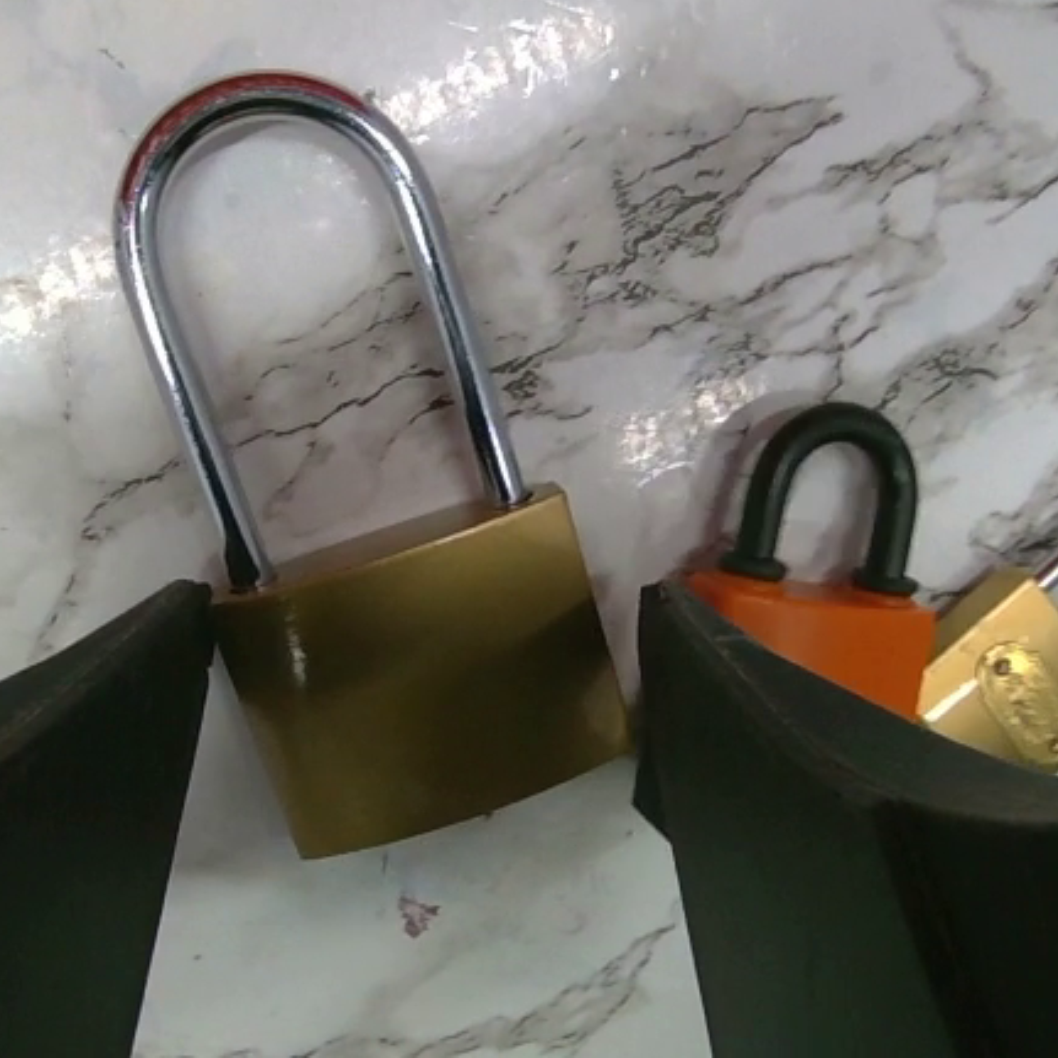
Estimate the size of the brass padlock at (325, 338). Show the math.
Actual span ≈ 11.5 cm
Edge pixels: (250, 75), (462, 818)
Span in pixels = √((462 − 250)² + (818 − 75)²) = 773 px
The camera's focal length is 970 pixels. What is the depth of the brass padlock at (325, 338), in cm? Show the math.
Distance = focal length × actual span / span in pixels = 970 × 11.5 / 773 = 14.4 cm
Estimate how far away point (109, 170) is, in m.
0.14
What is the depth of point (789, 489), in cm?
15.8
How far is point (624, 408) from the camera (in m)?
0.16
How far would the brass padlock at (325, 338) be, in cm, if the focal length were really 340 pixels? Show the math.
Distance = focal length × actual span / span in pixels = 340 × 11.5 / 773 = 5.1 cm
